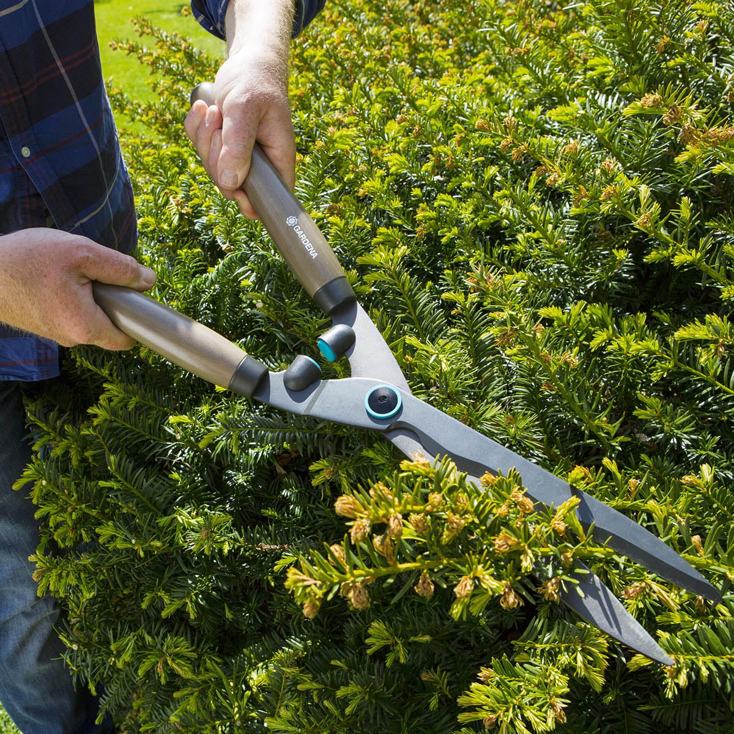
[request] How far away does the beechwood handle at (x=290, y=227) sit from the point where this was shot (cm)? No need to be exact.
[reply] approximately 66 cm
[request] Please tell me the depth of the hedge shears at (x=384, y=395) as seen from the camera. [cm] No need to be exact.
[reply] approximately 60 cm
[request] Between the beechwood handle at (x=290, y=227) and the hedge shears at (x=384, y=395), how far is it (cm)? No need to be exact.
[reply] approximately 15 cm
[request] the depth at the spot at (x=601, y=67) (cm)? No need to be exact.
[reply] approximately 70 cm
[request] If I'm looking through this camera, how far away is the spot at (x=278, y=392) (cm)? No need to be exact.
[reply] approximately 63 cm
